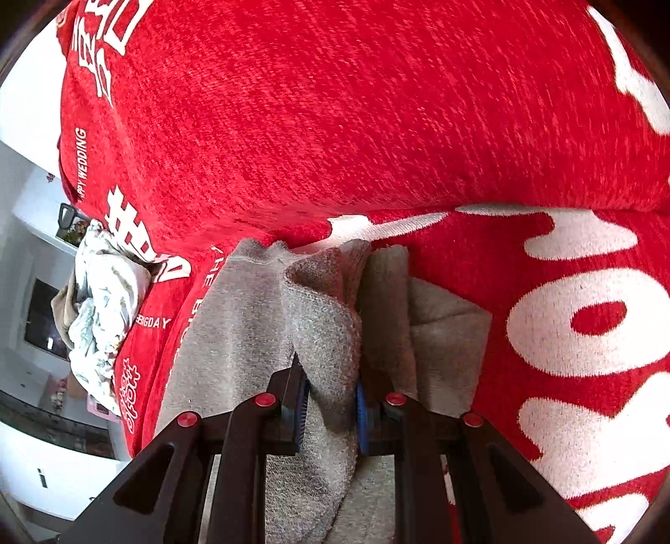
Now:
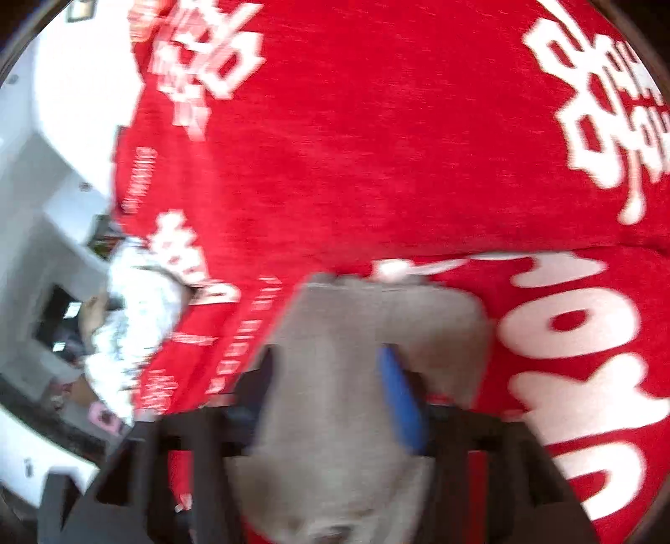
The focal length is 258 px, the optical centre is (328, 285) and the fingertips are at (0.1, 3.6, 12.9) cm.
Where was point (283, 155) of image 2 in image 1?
[180, 100]
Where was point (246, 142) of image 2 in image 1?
[146, 96]
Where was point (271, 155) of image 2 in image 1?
[170, 104]
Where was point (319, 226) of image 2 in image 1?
[237, 182]
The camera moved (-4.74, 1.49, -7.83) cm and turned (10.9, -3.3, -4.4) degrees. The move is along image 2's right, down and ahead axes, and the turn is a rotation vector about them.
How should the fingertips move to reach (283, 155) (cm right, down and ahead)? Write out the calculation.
Same point in image 1: (180, 100)
Lens distortion: too large to triangulate
Depth ≈ 24.7 cm
Right of the camera ≈ -4.8 cm
Down from the camera ≈ -13.9 cm
From the fingertips = (right, down, depth) - fingertips = (-4.8, -13.9, 24.7) - (0.1, 3.6, 12.9) = (-4.9, -17.5, 11.8) cm
If I closed now, would that point be between the fingertips? no
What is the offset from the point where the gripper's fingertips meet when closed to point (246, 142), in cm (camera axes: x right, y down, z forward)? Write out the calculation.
Same point in image 1: (146, 96)
Lens distortion: too large to triangulate
Depth ≈ 26.1 cm
Right of the camera ≈ -9.8 cm
Down from the camera ≈ -17.1 cm
From the fingertips = (right, down, depth) - fingertips = (-9.8, -17.1, 26.1) - (0.1, 3.6, 12.9) = (-9.9, -20.7, 13.2) cm
If I closed now, would that point be between the fingertips? no
